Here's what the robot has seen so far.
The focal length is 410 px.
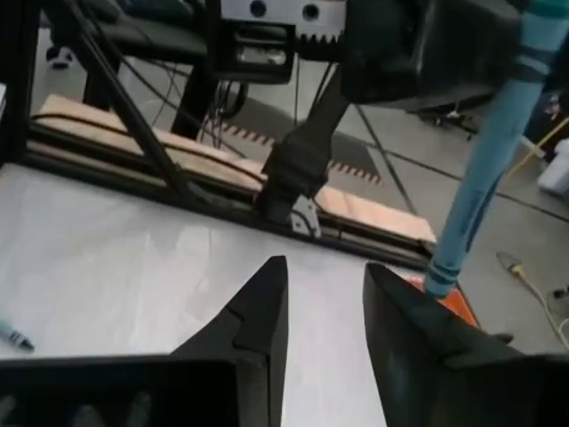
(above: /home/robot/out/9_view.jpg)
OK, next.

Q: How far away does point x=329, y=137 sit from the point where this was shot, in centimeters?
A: The camera is 58.1 centimetres from point x=329, y=137.
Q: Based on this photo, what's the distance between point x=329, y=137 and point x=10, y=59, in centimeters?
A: Roughly 38.7 centimetres.
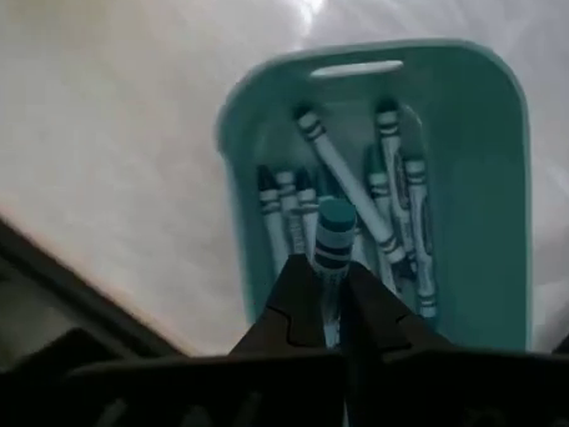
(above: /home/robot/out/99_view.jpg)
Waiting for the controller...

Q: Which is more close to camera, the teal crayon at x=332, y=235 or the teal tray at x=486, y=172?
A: Looks like the teal crayon.
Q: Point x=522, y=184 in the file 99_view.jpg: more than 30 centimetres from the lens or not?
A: no
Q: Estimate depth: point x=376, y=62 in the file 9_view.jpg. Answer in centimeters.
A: Roughly 16.8 centimetres.
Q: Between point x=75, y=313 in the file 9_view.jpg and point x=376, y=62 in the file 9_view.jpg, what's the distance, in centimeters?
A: I'd say 38.6 centimetres.
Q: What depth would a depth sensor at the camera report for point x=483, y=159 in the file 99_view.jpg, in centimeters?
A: Close to 15.4 centimetres.
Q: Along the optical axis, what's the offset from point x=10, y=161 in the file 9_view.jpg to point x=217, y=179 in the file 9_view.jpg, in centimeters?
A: by 14.6 centimetres
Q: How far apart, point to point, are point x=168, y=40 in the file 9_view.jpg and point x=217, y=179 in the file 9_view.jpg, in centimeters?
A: Best guess: 38.5 centimetres.
